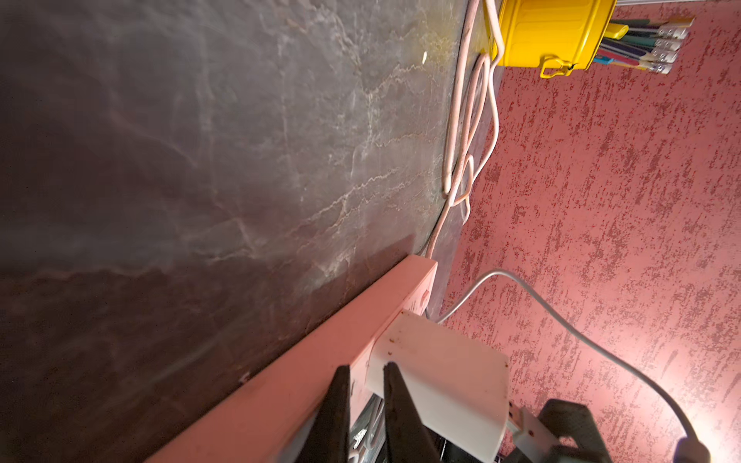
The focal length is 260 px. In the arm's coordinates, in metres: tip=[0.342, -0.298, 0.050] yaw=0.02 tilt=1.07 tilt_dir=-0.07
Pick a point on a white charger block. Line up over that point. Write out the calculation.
White charger block: at (441, 380)
Where the gripper would land: (318, 349)
Error right in the picture ≈ 0.020 m
Error up in the picture ≈ -0.013 m
Picture right, in the arm's axes = (cos(yaw), sin(yaw)) = (cos(0.02), sin(0.02)) = (1.000, 0.020)
Picture up, in the arm's axes = (-sin(yaw), cos(yaw)) = (-0.020, 1.000)
Move = error right * picture right + error up * picture up = 0.020 * (1.000, 0.020) + (-0.013) * (-0.020, 1.000) = (0.020, -0.013) m
Target = tip + move = (0.342, -0.298) + (0.020, -0.013) = (0.362, -0.311) m
Distance to move = sqrt(0.020^2 + (-0.013)^2) = 0.024 m
Lined up before the move (within 0.02 m)? 0.024 >= 0.02, so no
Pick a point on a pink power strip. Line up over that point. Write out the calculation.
Pink power strip: at (320, 340)
Where the gripper would land: (318, 349)
Error right in the picture ≈ 0.006 m
Error up in the picture ≈ -0.005 m, after correcting for the viewing angle (in raw pixels, the point is above the landing spot)
Picture right, in the arm's axes = (cos(yaw), sin(yaw)) = (cos(0.02), sin(0.02)) = (1.000, 0.020)
Picture up, in the arm's axes = (-sin(yaw), cos(yaw)) = (-0.020, 1.000)
Move = error right * picture right + error up * picture up = 0.006 * (1.000, 0.020) + (-0.005) * (-0.020, 1.000) = (0.006, -0.005) m
Target = tip + move = (0.342, -0.298) + (0.006, -0.005) = (0.348, -0.303) m
Distance to move = sqrt(0.006^2 + (-0.005)^2) = 0.008 m
Lined up before the move (within 0.02 m)? 0.008 < 0.02, so yes
